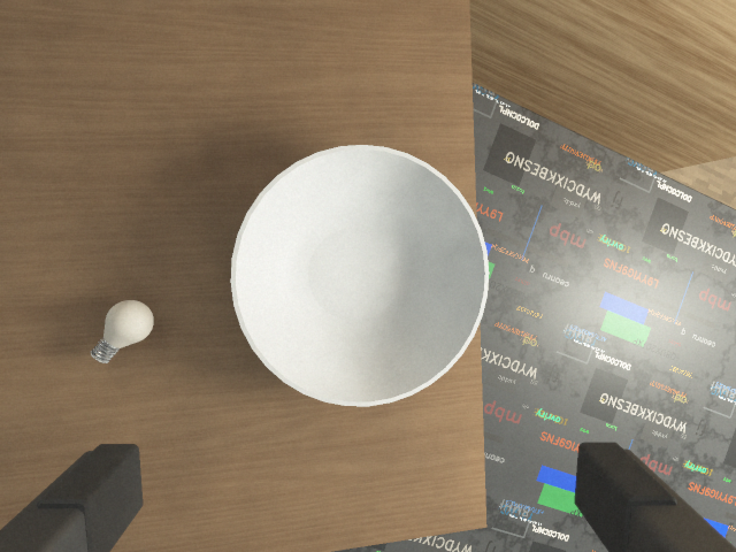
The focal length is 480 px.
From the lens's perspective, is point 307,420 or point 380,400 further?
point 307,420

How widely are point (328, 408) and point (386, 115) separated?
0.765 ft

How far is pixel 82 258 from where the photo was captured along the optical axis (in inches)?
13.46

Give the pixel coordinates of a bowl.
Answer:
(359, 275)

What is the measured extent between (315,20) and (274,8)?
1.22 inches

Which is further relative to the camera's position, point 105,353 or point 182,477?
point 182,477

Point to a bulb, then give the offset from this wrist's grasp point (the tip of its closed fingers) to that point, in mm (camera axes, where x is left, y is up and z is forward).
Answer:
(123, 329), offset (160, 9, 212)

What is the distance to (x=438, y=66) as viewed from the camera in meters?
0.382

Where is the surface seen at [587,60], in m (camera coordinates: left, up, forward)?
(-0.319, 0.314, 0.705)

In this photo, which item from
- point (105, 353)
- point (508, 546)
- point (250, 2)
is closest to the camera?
point (105, 353)

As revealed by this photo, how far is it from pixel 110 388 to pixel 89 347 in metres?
0.033

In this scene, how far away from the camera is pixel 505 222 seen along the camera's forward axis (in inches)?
15.75

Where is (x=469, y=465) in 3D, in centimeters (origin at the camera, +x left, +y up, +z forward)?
(-8.5, -15.7, 40.2)

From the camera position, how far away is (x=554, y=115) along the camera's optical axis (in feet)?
2.955

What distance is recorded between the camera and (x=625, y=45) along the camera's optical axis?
644 mm

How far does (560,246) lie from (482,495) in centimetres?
21.9

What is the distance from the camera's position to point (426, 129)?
1.256ft

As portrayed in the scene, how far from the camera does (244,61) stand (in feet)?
1.167

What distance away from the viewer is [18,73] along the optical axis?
0.330m
